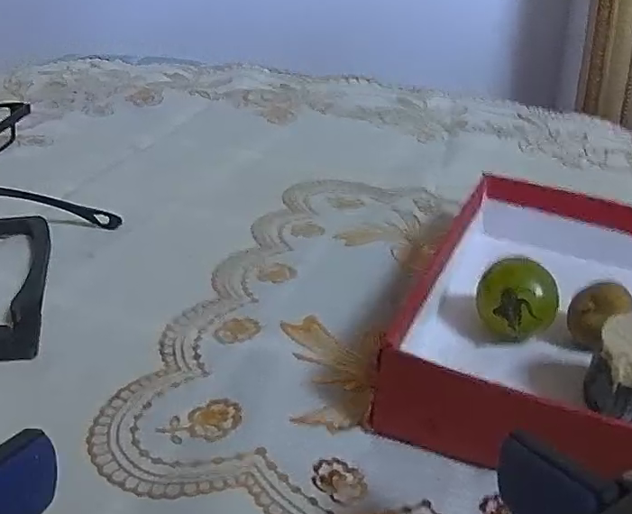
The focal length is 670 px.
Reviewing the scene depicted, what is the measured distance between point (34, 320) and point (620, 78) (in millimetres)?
826

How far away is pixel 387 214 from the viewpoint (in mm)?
381

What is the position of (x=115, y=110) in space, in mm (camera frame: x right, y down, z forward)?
(-168, -125, 542)

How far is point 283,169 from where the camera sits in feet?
1.426

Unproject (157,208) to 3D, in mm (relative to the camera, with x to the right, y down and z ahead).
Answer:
(-88, -27, 368)

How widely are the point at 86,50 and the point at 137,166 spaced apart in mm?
662

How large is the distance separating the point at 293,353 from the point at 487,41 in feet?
2.660

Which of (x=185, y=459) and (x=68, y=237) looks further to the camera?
(x=68, y=237)

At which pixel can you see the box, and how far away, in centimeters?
(615,443), 17.6 centimeters

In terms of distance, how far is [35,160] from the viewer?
430mm

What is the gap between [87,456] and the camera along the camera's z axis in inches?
7.62

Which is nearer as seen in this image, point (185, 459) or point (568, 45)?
point (185, 459)

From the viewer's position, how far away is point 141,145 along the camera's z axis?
461 millimetres

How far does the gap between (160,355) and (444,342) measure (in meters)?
0.111

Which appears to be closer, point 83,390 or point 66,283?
point 83,390

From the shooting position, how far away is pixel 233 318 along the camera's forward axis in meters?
0.270

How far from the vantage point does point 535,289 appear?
25.6 centimetres

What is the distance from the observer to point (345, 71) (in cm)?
97.0
